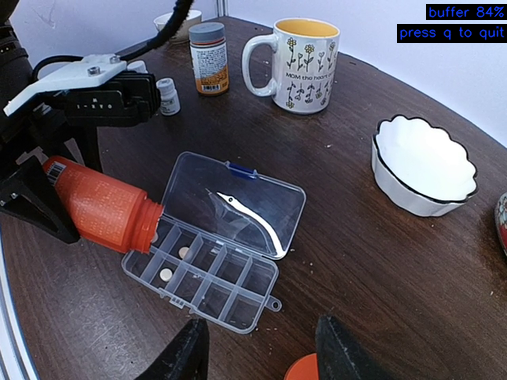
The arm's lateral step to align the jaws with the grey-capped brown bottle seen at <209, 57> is 7.1 centimeters to the left.
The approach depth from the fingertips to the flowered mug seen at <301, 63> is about 27.6 centimeters.
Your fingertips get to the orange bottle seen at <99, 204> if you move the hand 11.3 centimeters to the left, 1.0 centimeters up and 8.5 centimeters forward.
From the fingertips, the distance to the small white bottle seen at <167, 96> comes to 33.8 centimeters.
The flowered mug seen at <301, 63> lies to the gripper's right.
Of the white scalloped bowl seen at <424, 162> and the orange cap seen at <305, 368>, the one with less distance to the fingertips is the orange cap.
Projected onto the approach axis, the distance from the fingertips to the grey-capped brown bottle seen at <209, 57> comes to 33.1 centimeters.
